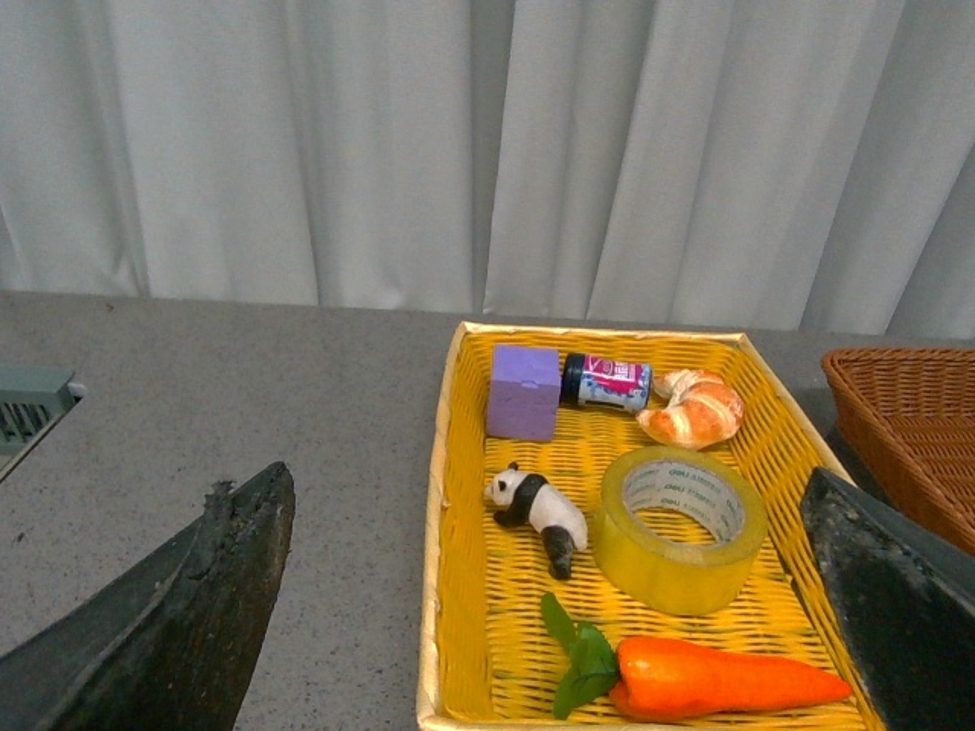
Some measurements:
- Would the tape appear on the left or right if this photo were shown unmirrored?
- right
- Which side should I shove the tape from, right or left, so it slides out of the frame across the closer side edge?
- left
